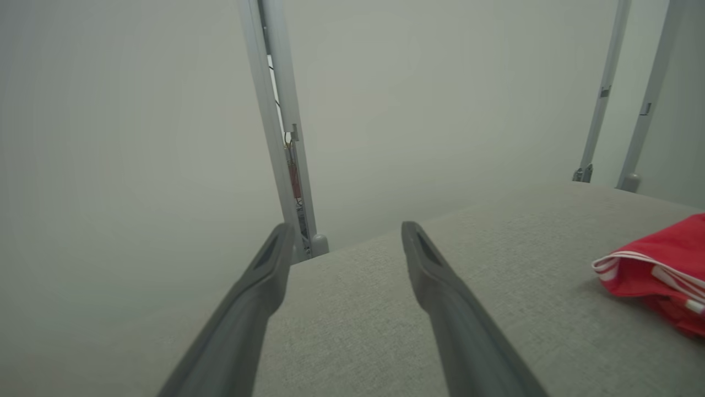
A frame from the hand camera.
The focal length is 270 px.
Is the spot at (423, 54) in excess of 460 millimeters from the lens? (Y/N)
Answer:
Y
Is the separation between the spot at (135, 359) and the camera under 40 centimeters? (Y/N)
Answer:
Y
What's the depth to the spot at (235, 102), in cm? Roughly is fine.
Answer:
48 centimeters
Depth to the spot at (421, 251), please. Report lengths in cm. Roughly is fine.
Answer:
9 centimeters
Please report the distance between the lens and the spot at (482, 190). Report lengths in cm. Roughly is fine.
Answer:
82 centimeters
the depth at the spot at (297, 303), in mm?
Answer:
280 millimeters
